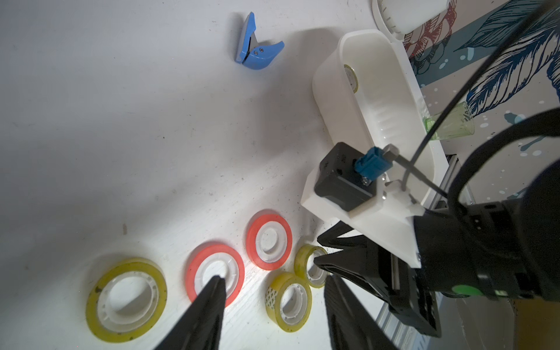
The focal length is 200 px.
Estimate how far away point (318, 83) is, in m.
0.273
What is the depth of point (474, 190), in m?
0.611
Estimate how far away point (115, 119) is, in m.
0.161
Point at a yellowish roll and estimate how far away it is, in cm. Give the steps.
Position in the image: (115, 326)
Endpoints: (103, 275), (150, 328)
Size in pixels = sqrt((150 - 103)^2 + (328 - 275)^2) = 71 px
Real size: about 4.8 cm
Depth = focal length * real size / size in pixels = 200 * 4.8 / 71 = 13.5 cm
